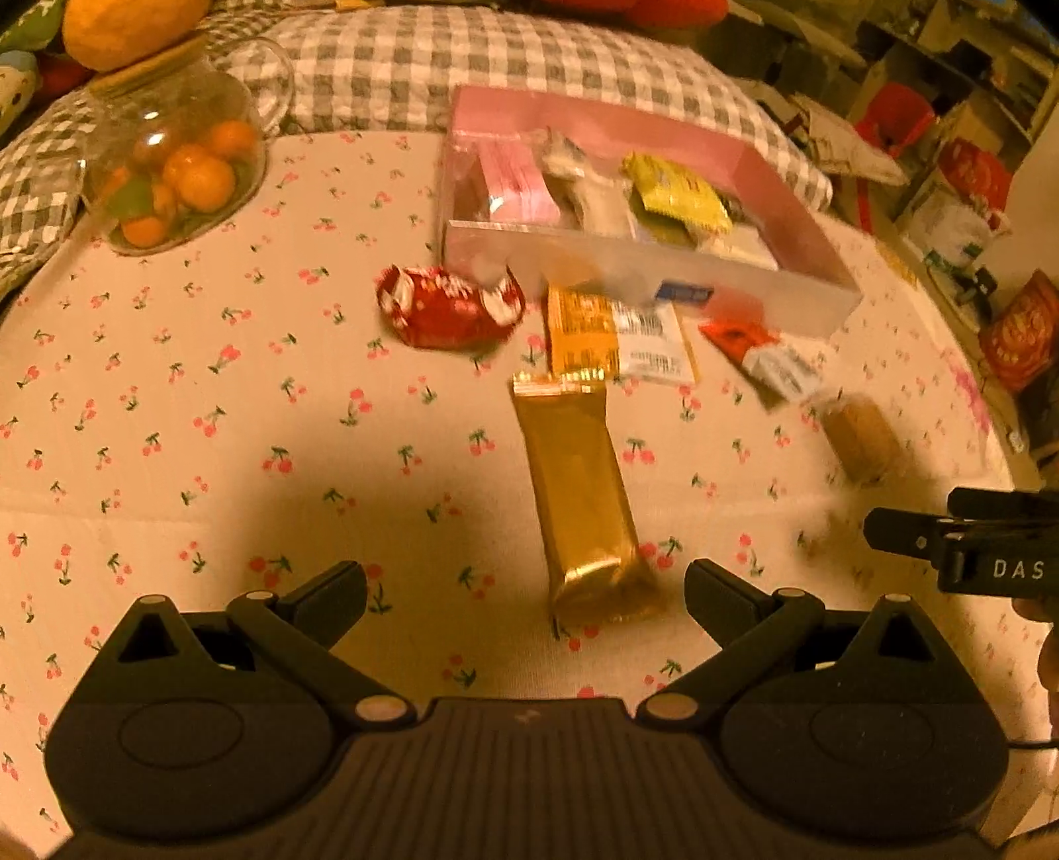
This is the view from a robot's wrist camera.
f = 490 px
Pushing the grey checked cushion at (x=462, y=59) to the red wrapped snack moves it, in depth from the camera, closer
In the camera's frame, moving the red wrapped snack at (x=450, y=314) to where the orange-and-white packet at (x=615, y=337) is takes 7.4 cm to the right, 0.4 cm down and 2.4 cm forward.
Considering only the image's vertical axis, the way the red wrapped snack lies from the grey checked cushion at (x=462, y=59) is down.
